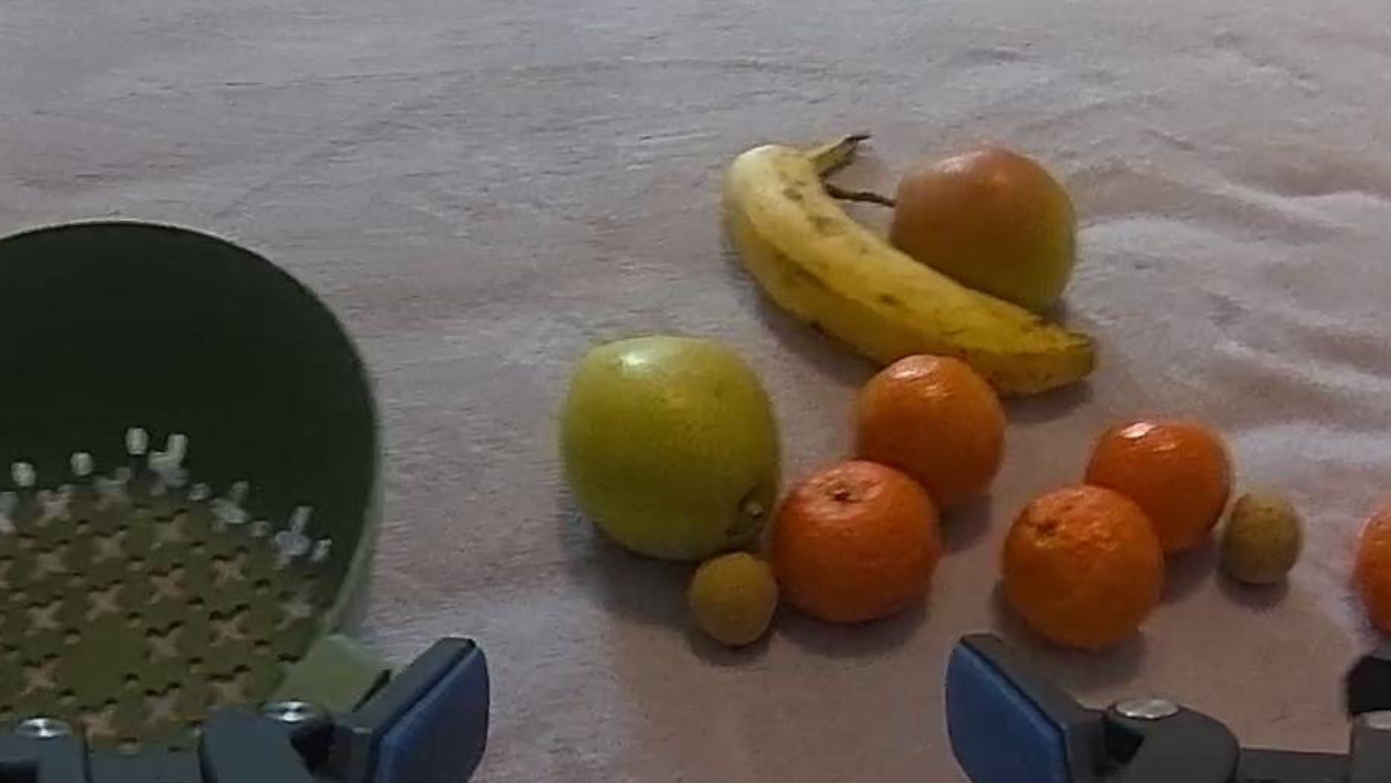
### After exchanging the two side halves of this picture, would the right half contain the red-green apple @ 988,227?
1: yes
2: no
2

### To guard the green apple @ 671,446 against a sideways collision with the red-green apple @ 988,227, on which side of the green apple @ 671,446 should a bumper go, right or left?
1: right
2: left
1

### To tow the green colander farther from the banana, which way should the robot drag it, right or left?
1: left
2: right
1

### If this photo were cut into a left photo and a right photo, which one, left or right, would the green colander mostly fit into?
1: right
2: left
2

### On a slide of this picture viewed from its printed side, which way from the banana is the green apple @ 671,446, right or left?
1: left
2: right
1

